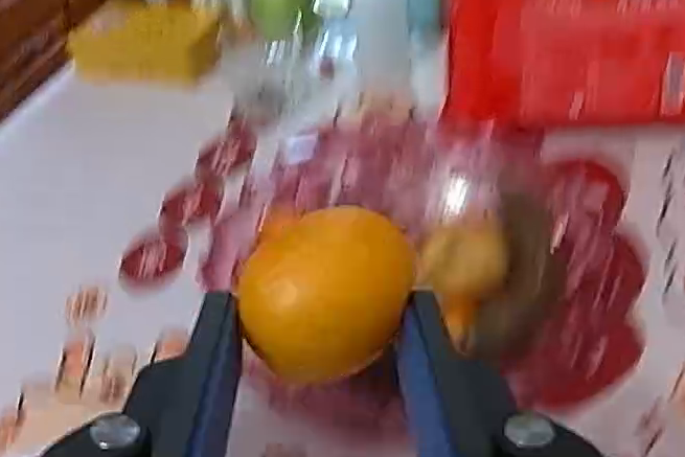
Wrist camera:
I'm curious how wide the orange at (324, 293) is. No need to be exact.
approx. 4 cm
